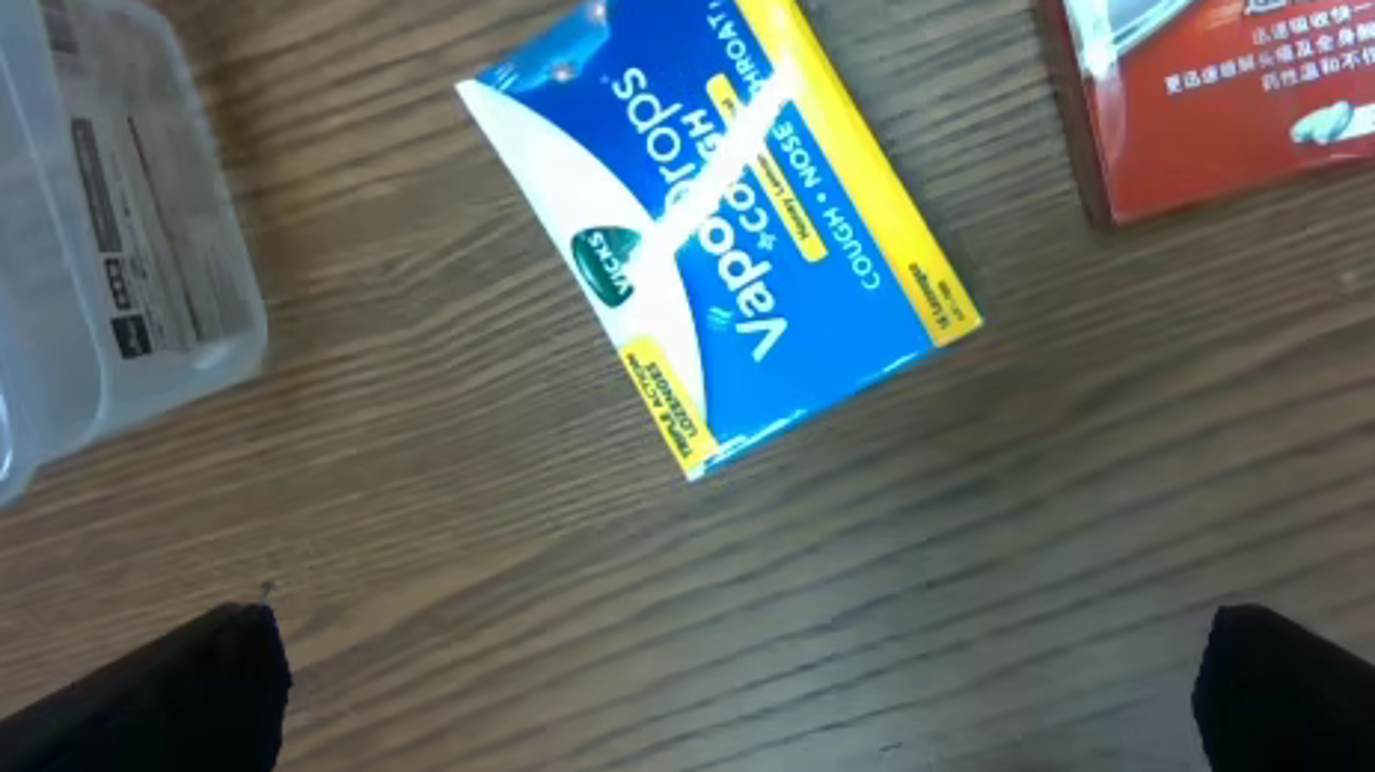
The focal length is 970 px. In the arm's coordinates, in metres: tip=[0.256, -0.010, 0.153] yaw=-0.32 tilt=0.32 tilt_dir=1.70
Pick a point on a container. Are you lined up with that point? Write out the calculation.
Container: at (28, 298)
Where the gripper would land: (812, 376)
Gap right in the image ≈ -0.154 m
Gap up in the image ≈ 0.023 m
Image right, in the arm's axes = (cos(yaw), sin(yaw)) = (cos(-0.32), sin(-0.32)) = (0.949, -0.315)
Image up, in the arm's axes = (-sin(yaw), cos(yaw)) = (0.315, 0.949)
Move = gap right * image right + gap up * image up = -0.154 * (0.949, -0.315) + 0.023 * (0.315, 0.949) = (-0.139, 0.070) m
New position = tip + move = (0.256, -0.010) + (-0.139, 0.070) = (0.117, 0.060) m
Distance to move = sqrt((-0.139)^2 + 0.070^2) = 0.156 m
Lined up (within 0.02 m)? 0.156 >= 0.02, so no
